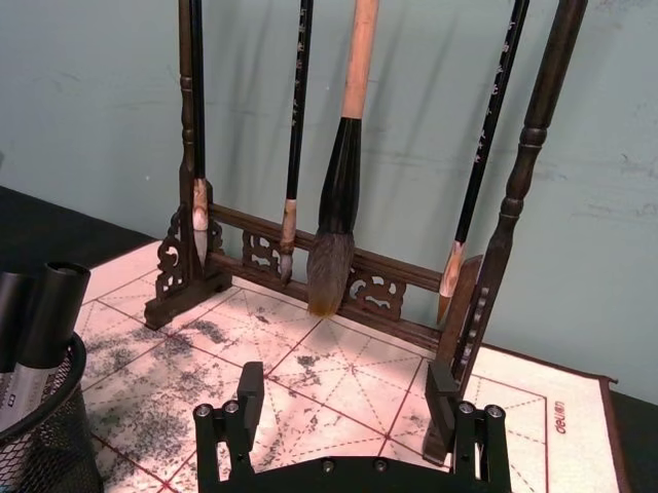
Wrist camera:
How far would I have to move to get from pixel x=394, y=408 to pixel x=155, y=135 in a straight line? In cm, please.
40.5 centimeters
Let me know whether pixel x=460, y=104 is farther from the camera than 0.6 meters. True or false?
false
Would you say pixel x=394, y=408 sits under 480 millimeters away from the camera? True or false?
true
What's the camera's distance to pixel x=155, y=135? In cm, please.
48.4 centimeters
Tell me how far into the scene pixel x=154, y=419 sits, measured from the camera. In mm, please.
268 millimeters
